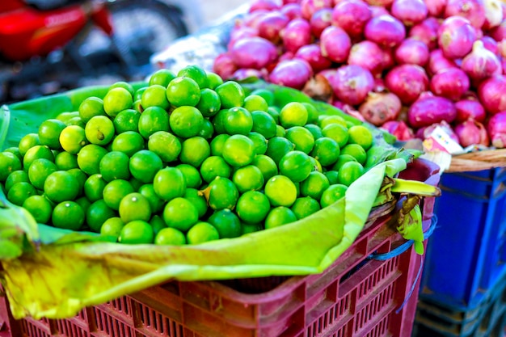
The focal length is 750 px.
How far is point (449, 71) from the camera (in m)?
1.174
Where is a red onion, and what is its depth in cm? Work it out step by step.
Pixel: (430, 111)
Edges: (407, 115), (454, 107)
Size in the image = sqrt((454 - 407)**2 + (115 - 107)**2) = 48 px
Actual size ~ 7.3 cm
Distance from the camera = focal length * actual size / size in the image = 750 * 7.3 / 48 = 114.1 cm
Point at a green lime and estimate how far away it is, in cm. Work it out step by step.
Pixel: (180, 214)
Edges: (163, 208), (198, 220)
Size in the image = sqrt((198 - 163)**2 + (220 - 208)**2) = 37 px
Actual size ~ 3.7 cm
Distance from the camera = focal length * actual size / size in the image = 750 * 3.7 / 37 = 75.0 cm
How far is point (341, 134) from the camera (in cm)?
93.6
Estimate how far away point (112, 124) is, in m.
0.846
